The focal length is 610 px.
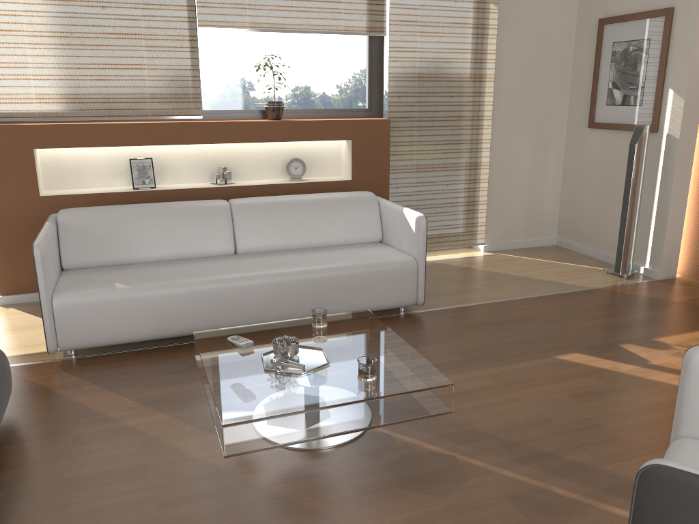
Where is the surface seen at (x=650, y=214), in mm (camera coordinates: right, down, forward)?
(2347, -370, 4725)

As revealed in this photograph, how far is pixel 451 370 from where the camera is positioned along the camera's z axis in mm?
3158

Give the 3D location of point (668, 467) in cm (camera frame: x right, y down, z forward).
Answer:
(65, 42, 123)

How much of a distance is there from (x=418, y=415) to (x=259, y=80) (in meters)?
2.99

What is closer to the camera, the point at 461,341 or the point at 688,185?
the point at 461,341

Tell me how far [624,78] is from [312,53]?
98.2 inches

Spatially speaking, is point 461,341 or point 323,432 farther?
point 461,341

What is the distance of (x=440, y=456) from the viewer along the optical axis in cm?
241

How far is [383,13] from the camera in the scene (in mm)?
4660

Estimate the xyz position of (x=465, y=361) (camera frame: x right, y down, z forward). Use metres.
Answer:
(0.63, 0.54, 3.25)

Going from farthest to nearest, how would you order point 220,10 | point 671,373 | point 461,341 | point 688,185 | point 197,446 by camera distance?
point 688,185 → point 220,10 → point 461,341 → point 671,373 → point 197,446

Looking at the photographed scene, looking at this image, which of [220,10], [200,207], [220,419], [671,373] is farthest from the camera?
[220,10]

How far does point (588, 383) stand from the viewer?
3.01 metres

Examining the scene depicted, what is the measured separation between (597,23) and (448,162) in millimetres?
1678

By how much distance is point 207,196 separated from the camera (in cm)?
447

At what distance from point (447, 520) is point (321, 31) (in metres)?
3.63

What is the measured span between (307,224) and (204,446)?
198 centimetres

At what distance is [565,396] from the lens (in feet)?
9.46

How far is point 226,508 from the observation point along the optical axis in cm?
210

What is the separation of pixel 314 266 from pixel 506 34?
2.84 metres

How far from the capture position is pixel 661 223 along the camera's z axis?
4.64 m

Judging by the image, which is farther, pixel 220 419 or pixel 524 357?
pixel 524 357

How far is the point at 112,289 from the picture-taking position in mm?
3263
